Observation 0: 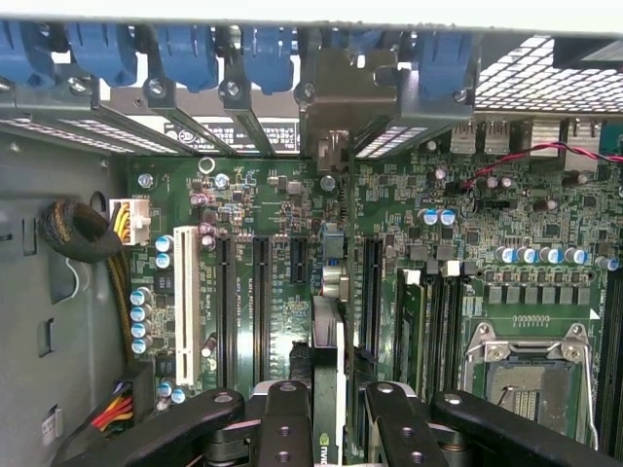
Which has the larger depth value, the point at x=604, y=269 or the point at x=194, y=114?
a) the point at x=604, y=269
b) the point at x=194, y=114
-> a)
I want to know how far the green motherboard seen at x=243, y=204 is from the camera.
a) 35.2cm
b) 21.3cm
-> b)
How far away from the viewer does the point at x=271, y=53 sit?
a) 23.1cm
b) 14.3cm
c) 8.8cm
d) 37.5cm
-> c)
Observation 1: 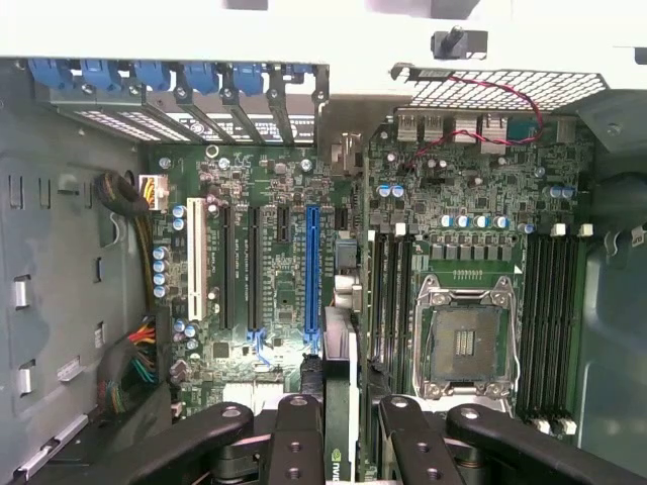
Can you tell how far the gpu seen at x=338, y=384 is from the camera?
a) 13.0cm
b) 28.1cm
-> a)
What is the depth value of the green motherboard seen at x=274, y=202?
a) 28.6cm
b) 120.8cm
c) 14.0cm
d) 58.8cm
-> a)
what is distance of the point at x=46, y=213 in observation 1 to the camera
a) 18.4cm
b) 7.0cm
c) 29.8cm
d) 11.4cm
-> a)
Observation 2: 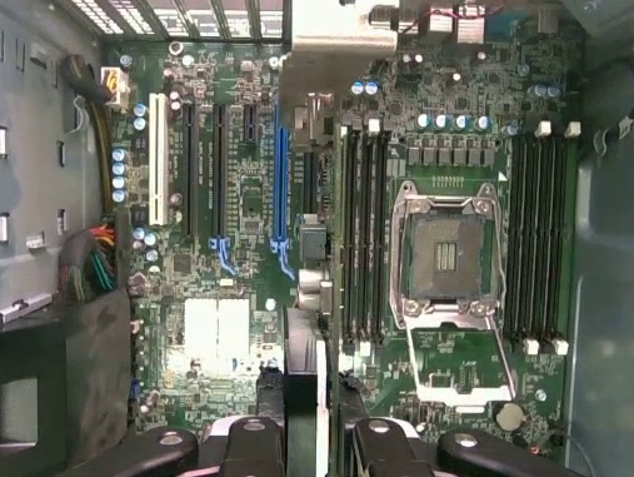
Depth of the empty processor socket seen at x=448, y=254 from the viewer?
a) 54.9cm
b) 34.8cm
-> b)
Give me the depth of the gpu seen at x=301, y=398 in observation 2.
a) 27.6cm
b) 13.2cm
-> b)
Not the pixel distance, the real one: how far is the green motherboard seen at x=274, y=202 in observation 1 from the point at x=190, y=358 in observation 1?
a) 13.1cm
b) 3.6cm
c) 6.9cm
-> a)
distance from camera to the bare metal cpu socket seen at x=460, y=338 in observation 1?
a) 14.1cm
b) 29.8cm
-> b)
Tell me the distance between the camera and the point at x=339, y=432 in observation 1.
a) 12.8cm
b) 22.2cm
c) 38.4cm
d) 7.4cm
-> a)
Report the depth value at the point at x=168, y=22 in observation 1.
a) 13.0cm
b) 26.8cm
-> a)
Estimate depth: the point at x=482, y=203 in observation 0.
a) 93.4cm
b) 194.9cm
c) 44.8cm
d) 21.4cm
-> d)
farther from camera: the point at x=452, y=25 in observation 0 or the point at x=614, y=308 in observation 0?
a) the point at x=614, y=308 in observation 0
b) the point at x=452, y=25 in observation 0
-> a)
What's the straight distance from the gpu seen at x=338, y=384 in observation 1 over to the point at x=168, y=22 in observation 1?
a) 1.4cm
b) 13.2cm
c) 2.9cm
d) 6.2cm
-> b)
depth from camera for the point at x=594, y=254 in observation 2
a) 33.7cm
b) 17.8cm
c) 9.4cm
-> a)
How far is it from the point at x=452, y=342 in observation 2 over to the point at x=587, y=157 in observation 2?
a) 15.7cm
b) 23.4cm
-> a)
